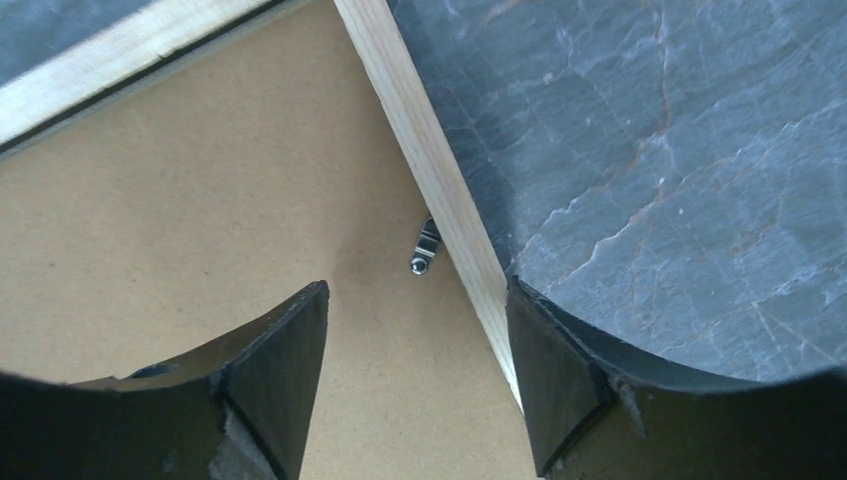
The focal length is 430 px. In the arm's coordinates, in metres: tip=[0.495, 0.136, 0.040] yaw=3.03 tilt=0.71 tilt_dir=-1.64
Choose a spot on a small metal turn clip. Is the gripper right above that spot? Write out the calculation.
Small metal turn clip: at (430, 237)
Where the gripper would land: (418, 274)
Gap right in the image ≈ 0.005 m
Gap up in the image ≈ 0.016 m
Image right, in the arm's axes = (cos(yaw), sin(yaw)) = (cos(3.03), sin(3.03)) = (-0.994, 0.111)
Image up, in the arm's axes = (-sin(yaw), cos(yaw)) = (-0.111, -0.994)
Move = gap right × image right + gap up × image up = 0.005 × (-0.994, 0.111) + 0.016 × (-0.111, -0.994) = (-0.007, -0.015) m
Goal = tip + move = (0.495, 0.136) + (-0.007, -0.015) = (0.488, 0.121) m
Length of the move = √((-0.007)² + (-0.015)²) = 0.017 m
Lined up (within 0.02 m)? 0.017 < 0.02, so yes
